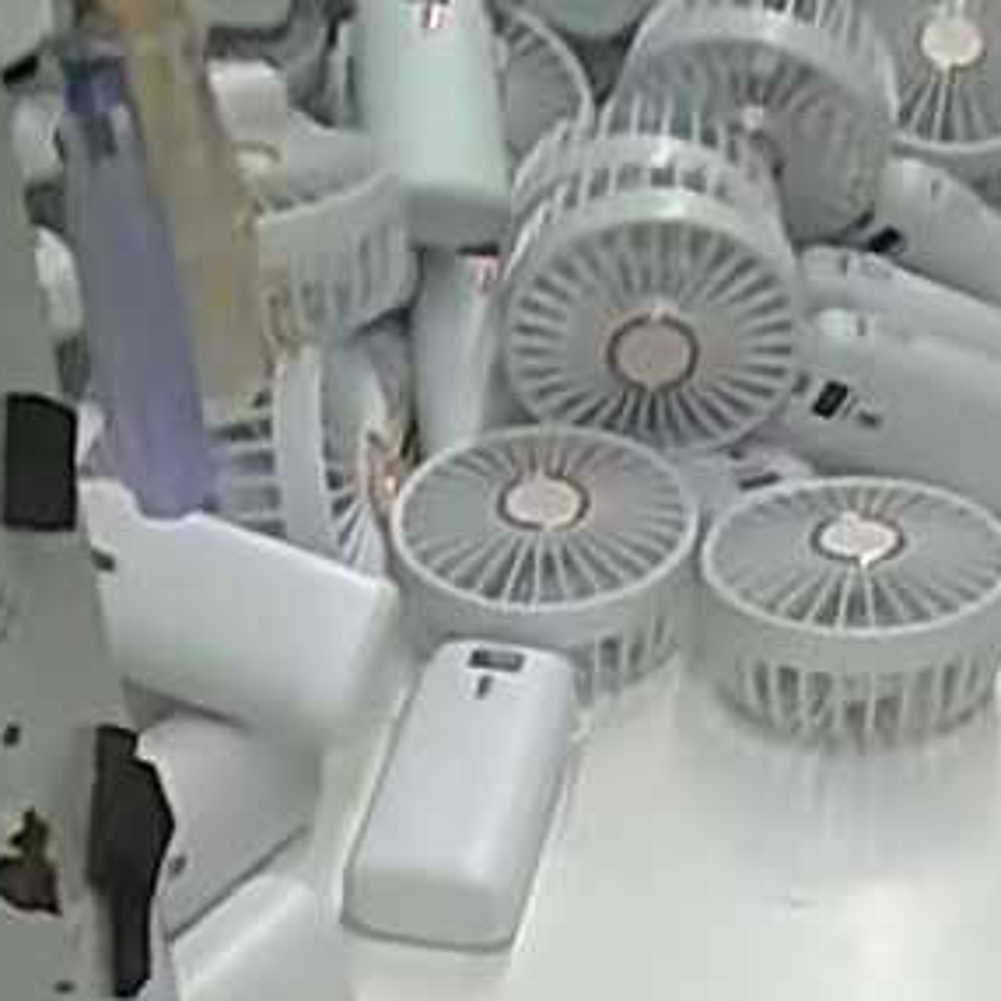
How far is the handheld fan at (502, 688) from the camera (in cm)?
58.4
